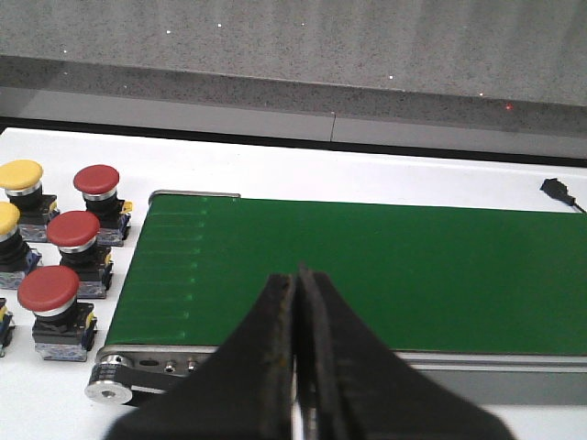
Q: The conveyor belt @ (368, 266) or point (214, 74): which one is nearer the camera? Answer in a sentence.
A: It looks like the conveyor belt @ (368, 266) is nearer.
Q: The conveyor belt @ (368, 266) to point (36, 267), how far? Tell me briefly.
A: Best guess: 29.7cm.
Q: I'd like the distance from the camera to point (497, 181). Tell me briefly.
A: 58.1cm, roughly.
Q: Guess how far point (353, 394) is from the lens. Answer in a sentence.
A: The depth is 6.1cm.
